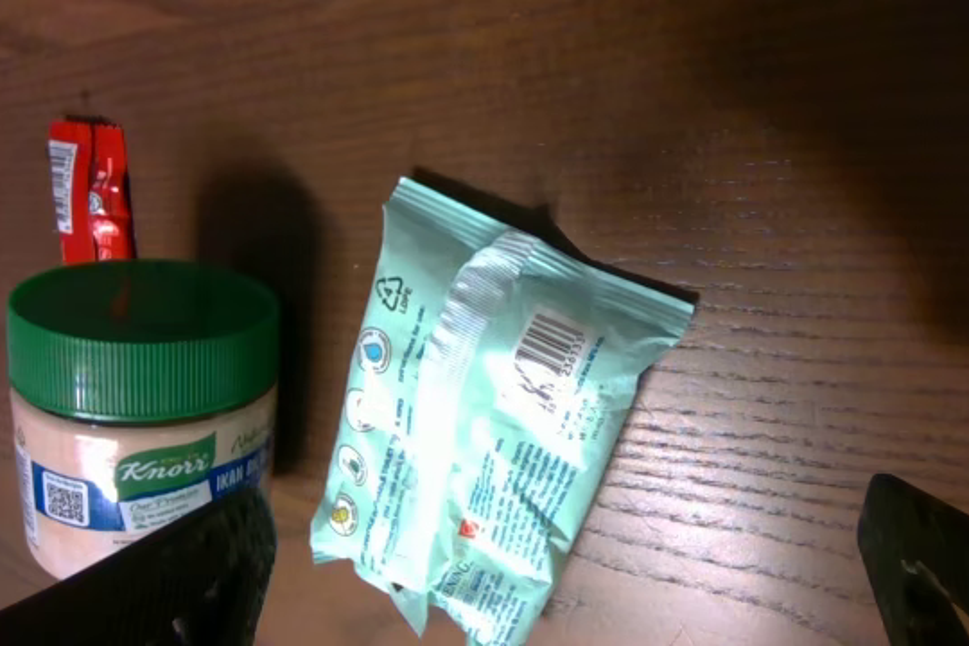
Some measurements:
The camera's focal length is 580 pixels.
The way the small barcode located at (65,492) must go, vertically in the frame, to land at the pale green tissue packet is up.
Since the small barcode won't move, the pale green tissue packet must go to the left in the image to meet it.
